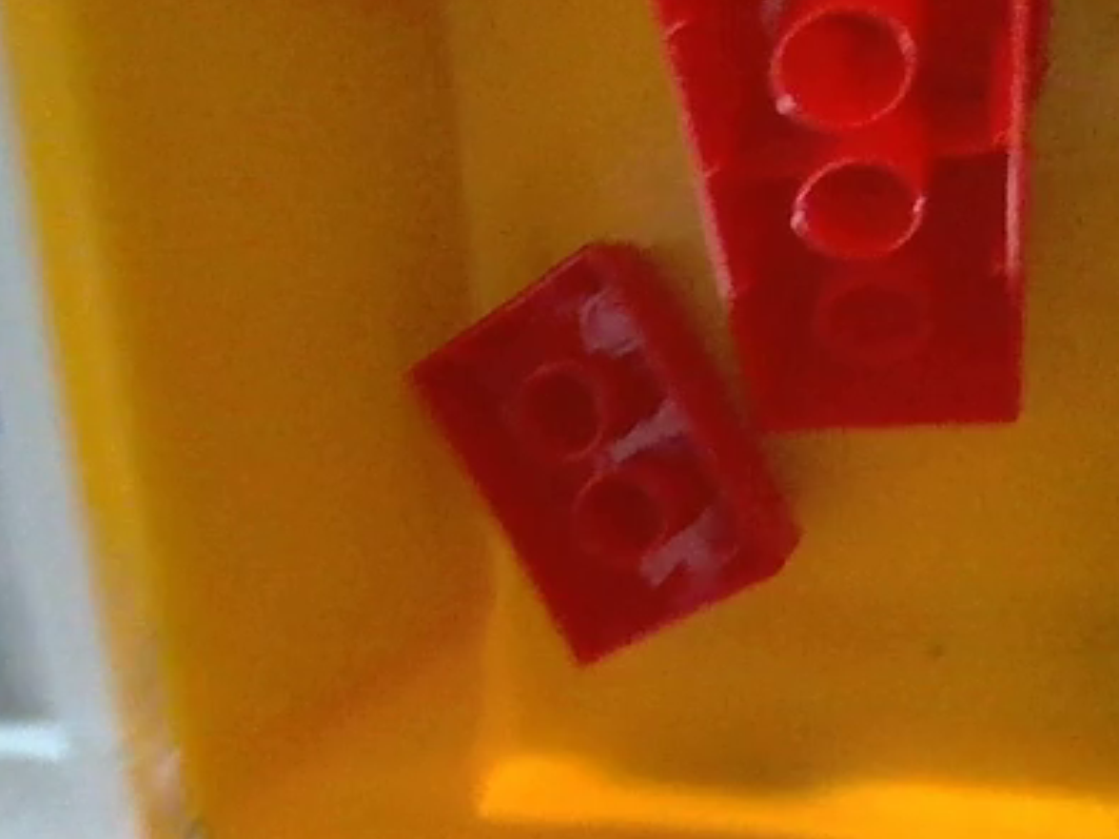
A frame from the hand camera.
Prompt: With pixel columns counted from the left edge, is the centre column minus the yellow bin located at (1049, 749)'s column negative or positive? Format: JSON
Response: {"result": "negative"}

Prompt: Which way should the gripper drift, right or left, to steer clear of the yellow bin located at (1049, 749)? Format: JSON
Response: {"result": "left"}

